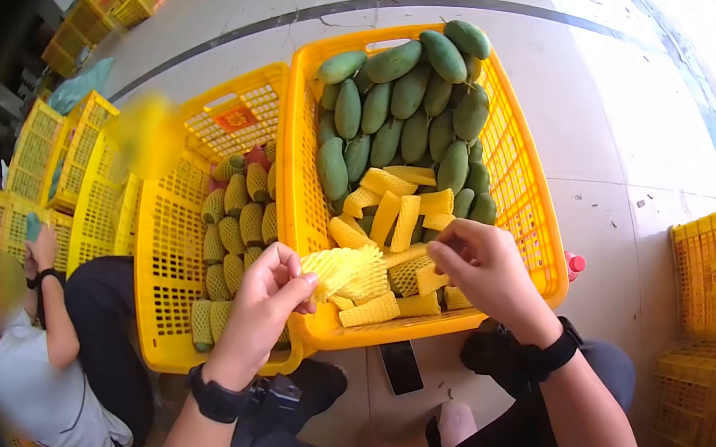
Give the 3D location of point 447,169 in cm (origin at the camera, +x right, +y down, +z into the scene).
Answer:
(17.9, -11.3, 58.2)

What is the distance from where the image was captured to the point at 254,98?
2.079 ft

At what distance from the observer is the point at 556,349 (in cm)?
16.8

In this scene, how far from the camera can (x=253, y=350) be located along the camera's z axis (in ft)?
0.67

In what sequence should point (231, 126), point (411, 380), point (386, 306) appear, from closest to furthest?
point (386, 306) → point (411, 380) → point (231, 126)

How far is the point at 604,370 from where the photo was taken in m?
0.19

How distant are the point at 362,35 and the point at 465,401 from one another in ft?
2.86

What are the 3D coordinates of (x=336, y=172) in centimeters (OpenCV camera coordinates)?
(-4.8, -10.6, 62.1)

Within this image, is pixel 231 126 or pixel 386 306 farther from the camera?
pixel 231 126

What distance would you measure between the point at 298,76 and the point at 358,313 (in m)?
0.48

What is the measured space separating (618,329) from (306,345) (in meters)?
0.80

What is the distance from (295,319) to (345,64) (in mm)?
481

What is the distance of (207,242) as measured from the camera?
75.3 cm

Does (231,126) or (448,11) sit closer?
(231,126)

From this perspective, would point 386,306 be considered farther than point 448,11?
No

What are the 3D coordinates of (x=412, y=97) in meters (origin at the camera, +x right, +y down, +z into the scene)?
(0.099, -0.255, 0.549)

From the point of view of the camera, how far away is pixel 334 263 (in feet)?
0.86

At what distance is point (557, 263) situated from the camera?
0.36 meters

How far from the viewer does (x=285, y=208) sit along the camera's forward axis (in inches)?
18.04

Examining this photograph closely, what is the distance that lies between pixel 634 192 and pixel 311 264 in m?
0.95

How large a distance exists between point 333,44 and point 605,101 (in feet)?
2.86

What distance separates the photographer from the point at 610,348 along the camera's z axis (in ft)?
0.70

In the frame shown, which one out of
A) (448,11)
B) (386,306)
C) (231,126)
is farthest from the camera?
(448,11)
